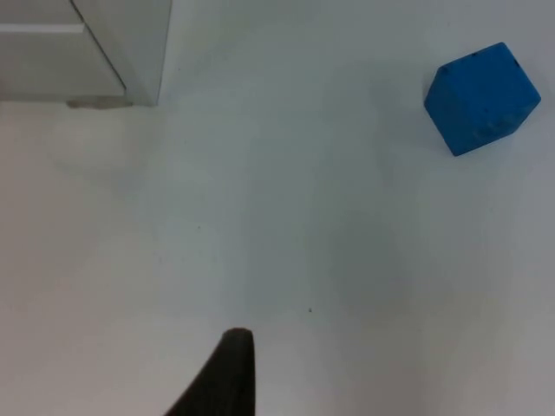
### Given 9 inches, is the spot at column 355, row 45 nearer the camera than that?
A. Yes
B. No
B.

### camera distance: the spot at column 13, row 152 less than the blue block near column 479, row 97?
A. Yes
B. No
B.

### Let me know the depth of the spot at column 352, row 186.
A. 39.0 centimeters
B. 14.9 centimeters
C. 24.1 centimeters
A.

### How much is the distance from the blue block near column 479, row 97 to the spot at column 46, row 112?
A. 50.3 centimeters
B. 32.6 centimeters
B.

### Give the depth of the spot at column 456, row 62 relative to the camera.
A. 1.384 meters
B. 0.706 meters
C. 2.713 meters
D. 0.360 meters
D.

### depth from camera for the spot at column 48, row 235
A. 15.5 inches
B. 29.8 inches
A.

